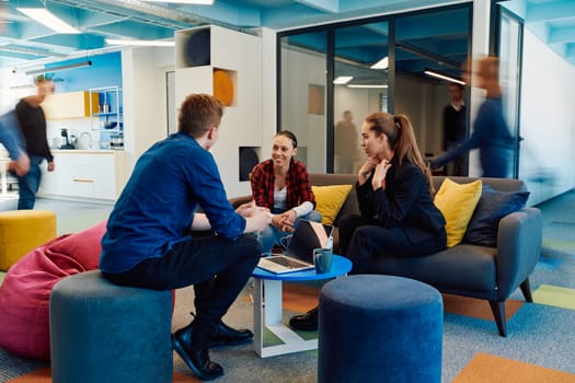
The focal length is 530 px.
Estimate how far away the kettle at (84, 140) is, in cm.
1009.4
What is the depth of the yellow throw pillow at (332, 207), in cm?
385.4
